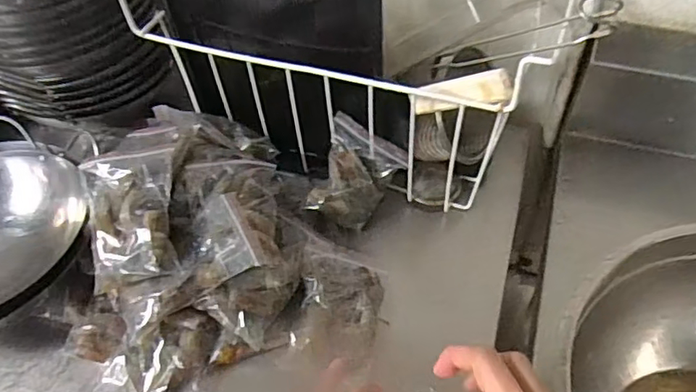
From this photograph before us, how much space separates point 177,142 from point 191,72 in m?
0.090

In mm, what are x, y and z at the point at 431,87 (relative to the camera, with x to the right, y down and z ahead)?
(83, -107, 555)

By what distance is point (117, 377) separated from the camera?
1.704ft

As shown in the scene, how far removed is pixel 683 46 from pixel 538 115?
0.197m

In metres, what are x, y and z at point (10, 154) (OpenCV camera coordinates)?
(-0.381, -0.046, 0.633)

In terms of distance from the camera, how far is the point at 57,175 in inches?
24.11

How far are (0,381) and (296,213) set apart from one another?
332 mm

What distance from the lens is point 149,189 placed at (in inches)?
21.81

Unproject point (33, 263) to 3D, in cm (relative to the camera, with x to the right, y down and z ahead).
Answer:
(-35.5, 7.6, 63.3)

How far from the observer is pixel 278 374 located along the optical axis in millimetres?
528

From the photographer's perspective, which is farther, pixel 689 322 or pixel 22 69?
pixel 22 69

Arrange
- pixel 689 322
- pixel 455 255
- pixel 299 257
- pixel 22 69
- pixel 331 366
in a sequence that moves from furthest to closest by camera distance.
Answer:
pixel 455 255, pixel 22 69, pixel 299 257, pixel 331 366, pixel 689 322

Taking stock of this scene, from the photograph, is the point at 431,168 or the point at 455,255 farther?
the point at 455,255

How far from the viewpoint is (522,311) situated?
22.42 inches

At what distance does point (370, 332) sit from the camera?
0.547 metres

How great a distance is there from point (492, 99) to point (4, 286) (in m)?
0.567

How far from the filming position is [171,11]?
607 mm

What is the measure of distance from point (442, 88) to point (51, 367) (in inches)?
18.51

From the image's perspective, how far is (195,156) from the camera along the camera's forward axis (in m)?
0.627

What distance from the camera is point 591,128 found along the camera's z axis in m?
0.712

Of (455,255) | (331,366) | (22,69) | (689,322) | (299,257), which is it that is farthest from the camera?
(455,255)

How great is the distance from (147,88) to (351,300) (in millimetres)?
396

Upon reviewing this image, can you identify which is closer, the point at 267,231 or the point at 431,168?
the point at 267,231
